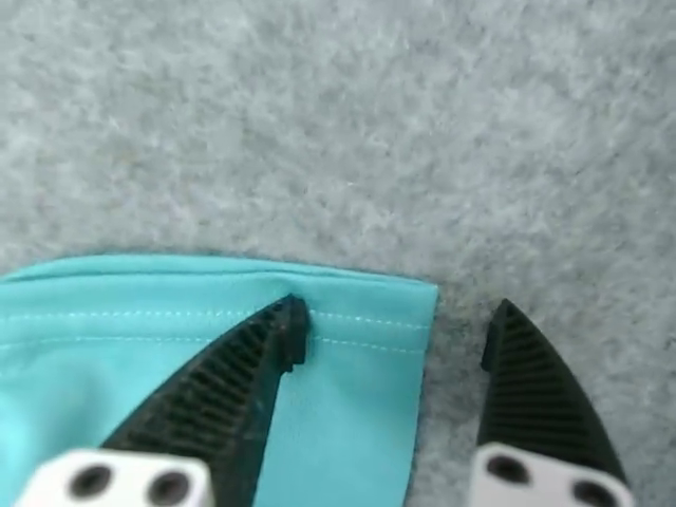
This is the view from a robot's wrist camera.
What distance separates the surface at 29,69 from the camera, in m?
0.104 m
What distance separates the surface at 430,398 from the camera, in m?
0.126 m
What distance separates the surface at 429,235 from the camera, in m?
0.115 m
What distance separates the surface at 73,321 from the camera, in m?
0.118 m
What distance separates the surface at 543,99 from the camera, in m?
0.108 m
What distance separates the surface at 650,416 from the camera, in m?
0.129 m
